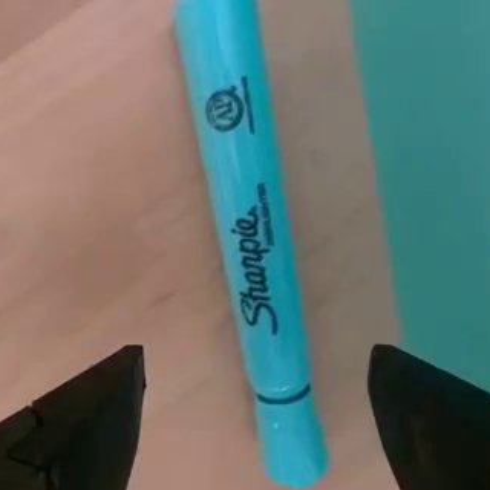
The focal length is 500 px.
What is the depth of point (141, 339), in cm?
13.2
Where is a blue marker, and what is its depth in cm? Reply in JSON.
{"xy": [219, 39], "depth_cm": 10.2}
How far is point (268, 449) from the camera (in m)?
0.13
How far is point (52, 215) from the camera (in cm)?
12.2
